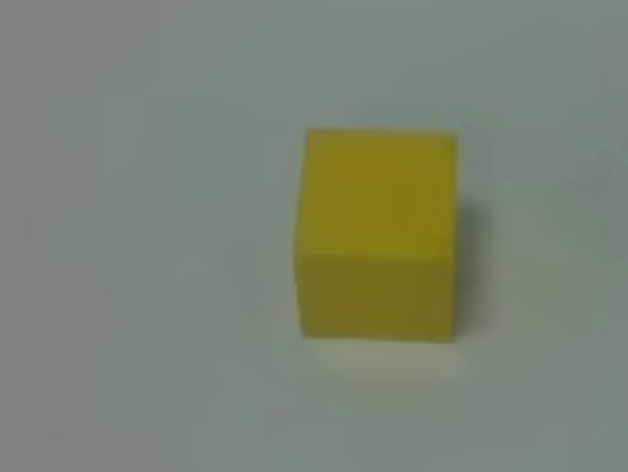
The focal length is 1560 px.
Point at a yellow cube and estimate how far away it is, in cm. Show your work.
Pixel: (375, 232)
Edge pixels: (373, 336), (379, 131)
Size in the image = √((379 − 373)² + (336 − 131)²) = 205 px
Physical size ≈ 5.3 cm
Depth = focal length × physical size / size in the image = 1560 × 5.3 / 205 = 40.3 cm
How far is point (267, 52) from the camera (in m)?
0.469
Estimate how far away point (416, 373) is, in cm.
40.1
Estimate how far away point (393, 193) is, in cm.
39.0
